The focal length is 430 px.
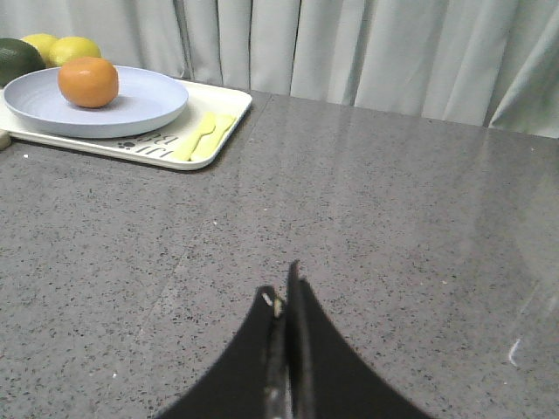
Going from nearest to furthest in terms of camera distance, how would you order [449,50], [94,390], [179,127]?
[94,390], [179,127], [449,50]

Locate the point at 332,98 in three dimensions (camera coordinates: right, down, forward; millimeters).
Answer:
(96, -175, 743)

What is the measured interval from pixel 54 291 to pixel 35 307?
0.017 m

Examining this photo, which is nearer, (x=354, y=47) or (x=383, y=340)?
(x=383, y=340)

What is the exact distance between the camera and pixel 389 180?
0.528 m

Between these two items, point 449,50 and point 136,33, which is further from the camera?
point 136,33

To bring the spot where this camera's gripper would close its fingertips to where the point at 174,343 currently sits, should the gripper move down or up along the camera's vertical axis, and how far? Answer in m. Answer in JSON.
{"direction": "down", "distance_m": 0.065}

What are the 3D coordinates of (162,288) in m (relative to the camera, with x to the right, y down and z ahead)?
(-0.088, 0.069, 0.333)

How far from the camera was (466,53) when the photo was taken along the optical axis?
66.1 centimetres

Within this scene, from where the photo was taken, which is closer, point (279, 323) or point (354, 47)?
point (279, 323)

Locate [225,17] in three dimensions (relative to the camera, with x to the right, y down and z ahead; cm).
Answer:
(-8.2, -29.5, 69.9)

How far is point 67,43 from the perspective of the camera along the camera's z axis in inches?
25.52

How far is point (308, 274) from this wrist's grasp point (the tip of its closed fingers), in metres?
0.252

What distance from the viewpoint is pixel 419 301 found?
0.354m

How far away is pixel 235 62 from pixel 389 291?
515mm

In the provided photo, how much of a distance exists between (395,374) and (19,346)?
0.246m

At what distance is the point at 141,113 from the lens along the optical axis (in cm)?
60.6

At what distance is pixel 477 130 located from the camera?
0.708m

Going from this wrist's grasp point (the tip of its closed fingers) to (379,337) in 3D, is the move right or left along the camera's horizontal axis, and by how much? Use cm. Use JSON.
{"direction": "right", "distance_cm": 7.2}

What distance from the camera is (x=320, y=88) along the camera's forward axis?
0.740m

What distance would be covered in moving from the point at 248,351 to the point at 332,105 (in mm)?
688

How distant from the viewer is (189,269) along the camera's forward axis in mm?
354

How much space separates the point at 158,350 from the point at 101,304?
60 millimetres

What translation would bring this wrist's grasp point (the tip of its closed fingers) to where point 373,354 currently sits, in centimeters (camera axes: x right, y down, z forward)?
(6.5, 7.7, 18.7)

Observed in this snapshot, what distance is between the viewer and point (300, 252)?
1.276 feet

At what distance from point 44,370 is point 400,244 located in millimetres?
308

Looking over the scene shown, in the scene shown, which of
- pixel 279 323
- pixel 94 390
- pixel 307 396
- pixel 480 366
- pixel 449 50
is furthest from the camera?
pixel 449 50
